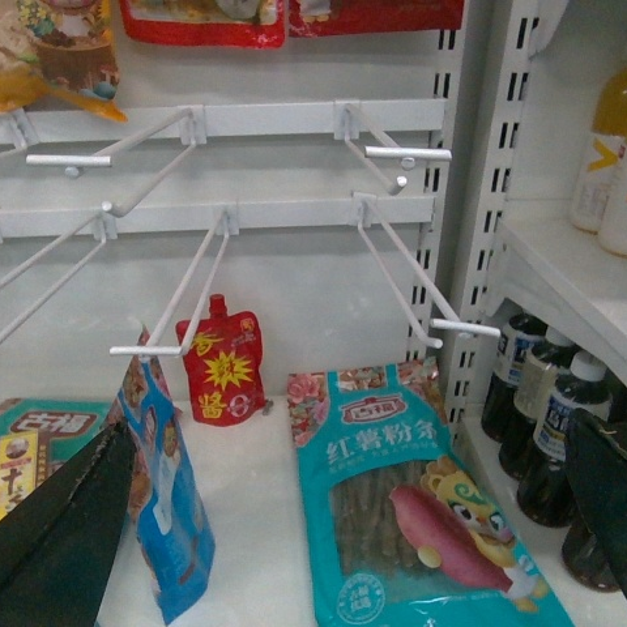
> Is the fingertip distance to the teal packet shorter than 40 inches? (Y/N)
Y
